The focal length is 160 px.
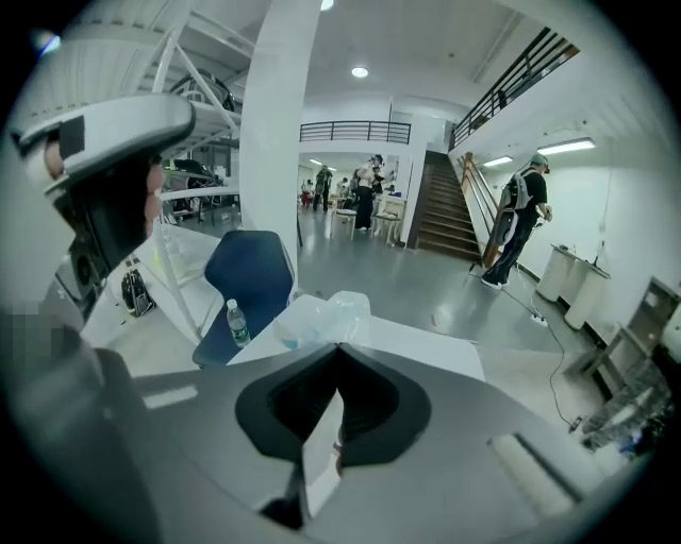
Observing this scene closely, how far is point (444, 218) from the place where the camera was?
264.9 centimetres

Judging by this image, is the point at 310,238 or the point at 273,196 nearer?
the point at 273,196

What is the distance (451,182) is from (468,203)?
842mm

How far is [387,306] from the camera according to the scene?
1312 millimetres

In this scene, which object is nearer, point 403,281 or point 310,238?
point 403,281

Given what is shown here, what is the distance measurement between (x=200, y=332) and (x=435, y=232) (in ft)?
10.371

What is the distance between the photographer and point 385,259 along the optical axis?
2056 mm

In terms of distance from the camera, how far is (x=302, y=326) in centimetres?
43.1

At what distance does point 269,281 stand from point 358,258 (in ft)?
4.672

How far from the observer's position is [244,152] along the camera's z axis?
641 mm

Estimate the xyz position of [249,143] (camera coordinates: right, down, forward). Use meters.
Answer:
(-0.453, -0.613, 0.621)

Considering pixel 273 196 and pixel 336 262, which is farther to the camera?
pixel 336 262

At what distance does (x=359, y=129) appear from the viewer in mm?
4765

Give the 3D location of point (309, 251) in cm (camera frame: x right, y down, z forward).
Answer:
(-41.8, -20.8, 209.5)

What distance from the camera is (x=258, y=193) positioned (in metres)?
0.740

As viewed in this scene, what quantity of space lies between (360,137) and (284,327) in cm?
671.8

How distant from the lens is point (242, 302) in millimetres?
710
